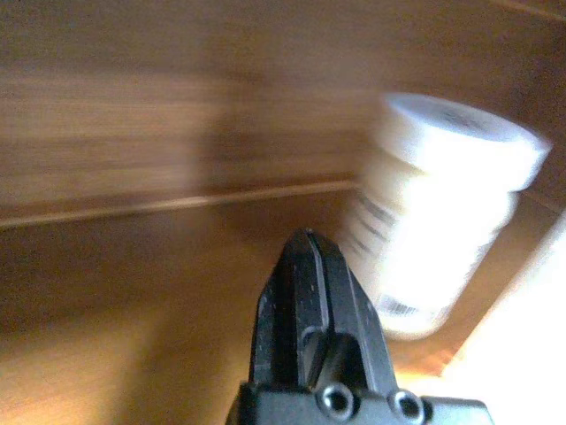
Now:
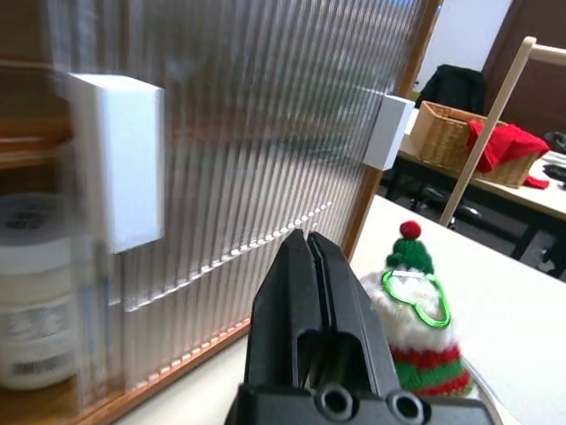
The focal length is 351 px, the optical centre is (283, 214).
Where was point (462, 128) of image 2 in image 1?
out of view
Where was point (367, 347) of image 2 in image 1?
on the gripper
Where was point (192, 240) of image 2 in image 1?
out of view
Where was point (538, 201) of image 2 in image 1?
out of view
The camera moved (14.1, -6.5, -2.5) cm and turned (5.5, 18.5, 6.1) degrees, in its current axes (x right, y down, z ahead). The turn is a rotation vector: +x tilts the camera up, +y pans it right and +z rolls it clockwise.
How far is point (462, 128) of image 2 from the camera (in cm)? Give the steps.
In image 1: out of view, so can't triangulate
Depth by eye: about 82.0 cm
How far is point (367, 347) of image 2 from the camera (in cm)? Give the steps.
In image 1: it moves with the camera, so can't triangulate
Depth by eye: about 6.8 cm
